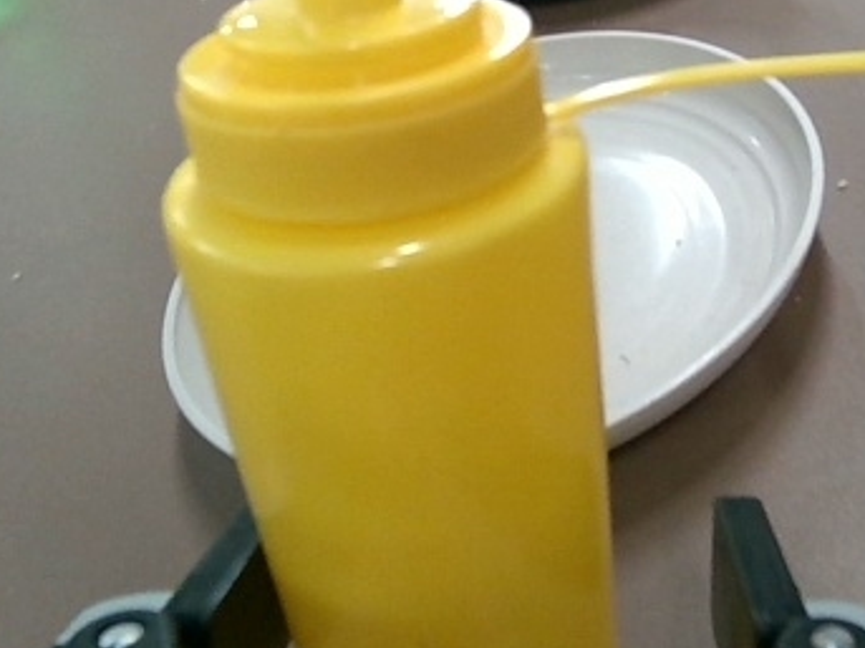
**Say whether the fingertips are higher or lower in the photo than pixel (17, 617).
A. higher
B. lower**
A

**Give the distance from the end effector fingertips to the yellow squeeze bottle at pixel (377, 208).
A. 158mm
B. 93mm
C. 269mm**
B

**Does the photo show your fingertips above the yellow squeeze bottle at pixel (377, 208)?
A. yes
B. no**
B

